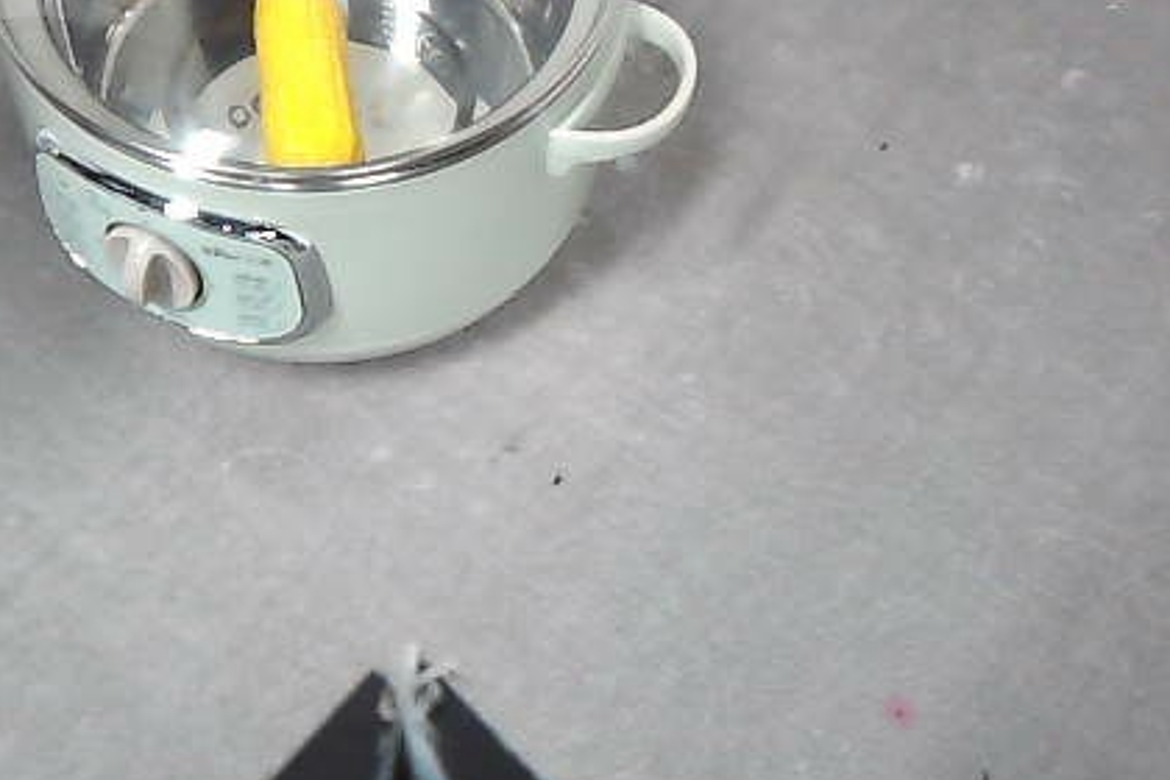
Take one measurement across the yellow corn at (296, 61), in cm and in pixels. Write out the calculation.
Actual size ≈ 3.4 cm
Opposite edges: (260, 67), (343, 54)
Size in pixels = √((343 − 260)² + (67 − 54)²) = 84 px
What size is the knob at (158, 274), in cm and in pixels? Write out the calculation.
Actual size ≈ 3.7 cm
Opposite edges: (108, 249), (200, 295)
Size in pixels = √((200 − 108)² + (295 − 249)²) = 103 px
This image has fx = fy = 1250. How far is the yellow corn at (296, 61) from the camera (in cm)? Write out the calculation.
Depth = focal length × actual size ÷ size in pixels = 1250 × 3.4 ÷ 84 = 50.6 cm
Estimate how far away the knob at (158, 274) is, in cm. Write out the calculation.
Depth = focal length × actual size ÷ size in pixels = 1250 × 3.7 ÷ 103 = 44.9 cm
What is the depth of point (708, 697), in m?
0.484
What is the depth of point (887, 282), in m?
0.567
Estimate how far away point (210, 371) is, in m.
0.543
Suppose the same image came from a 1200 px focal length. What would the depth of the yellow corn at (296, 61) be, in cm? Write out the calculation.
Depth = focal length × actual size ÷ size in pixels = 1200 × 3.4 ÷ 84 = 48.6 cm
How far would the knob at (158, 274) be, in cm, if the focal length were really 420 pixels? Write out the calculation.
Depth = focal length × actual size ÷ size in pixels = 420 × 3.7 ÷ 103 = 15.1 cm
